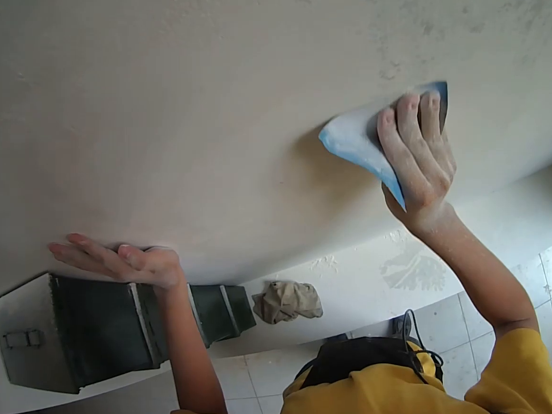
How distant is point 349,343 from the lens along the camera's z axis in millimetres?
456

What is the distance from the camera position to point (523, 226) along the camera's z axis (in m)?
0.846

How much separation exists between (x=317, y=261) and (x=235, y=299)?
315 millimetres

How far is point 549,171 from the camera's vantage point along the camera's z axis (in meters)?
0.730

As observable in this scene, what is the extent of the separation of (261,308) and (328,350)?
480 mm

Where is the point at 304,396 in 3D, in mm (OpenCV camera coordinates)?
(29, 268, 350)

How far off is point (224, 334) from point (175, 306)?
1.539 ft

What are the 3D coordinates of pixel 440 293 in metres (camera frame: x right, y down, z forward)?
(0.529, 0.294, 0.820)

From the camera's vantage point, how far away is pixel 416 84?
166mm

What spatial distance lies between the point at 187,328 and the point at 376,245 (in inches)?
27.41

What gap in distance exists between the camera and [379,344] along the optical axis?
432 mm

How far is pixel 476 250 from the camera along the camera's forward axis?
27.8 centimetres

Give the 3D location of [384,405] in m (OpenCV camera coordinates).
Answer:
(0.104, 0.212, 0.241)

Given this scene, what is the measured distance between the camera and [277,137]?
0.196 m

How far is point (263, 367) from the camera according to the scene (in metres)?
1.427

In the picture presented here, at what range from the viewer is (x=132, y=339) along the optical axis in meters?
0.412
